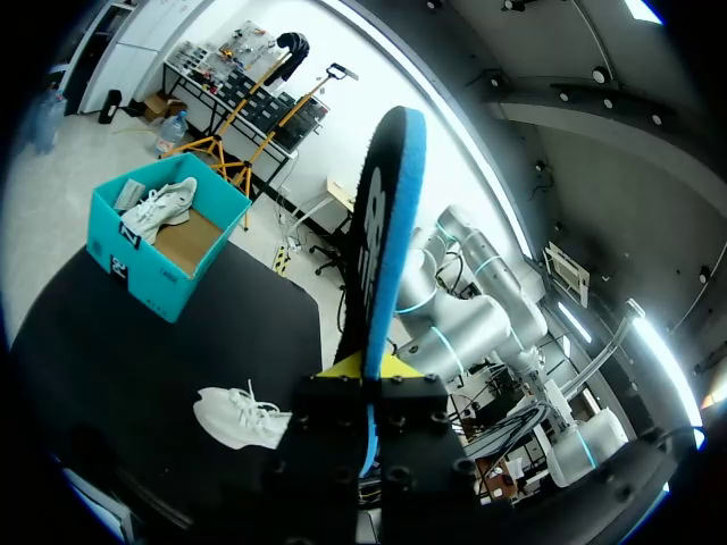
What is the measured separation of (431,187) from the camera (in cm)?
345.8

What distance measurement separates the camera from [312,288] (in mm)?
2464

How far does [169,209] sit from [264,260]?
5.859ft

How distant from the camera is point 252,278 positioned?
0.667 meters

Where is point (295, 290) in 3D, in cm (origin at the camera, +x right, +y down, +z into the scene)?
(-25.5, 7.9, 80.9)

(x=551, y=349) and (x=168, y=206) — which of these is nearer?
(x=168, y=206)

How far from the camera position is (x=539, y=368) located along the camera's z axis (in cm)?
68.4

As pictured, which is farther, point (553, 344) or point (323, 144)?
point (553, 344)

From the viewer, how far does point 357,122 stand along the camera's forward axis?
2768 millimetres

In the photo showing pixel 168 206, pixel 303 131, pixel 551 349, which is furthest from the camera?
pixel 551 349

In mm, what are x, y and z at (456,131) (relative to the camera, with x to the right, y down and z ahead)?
(1210, -1892, 2781)

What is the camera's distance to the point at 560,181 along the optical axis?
9.934 ft

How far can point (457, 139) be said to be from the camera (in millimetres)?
3101

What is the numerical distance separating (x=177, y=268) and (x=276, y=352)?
1.119 feet

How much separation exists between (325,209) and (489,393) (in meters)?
5.043

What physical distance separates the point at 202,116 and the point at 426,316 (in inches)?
150.67

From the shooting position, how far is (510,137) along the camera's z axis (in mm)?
2880
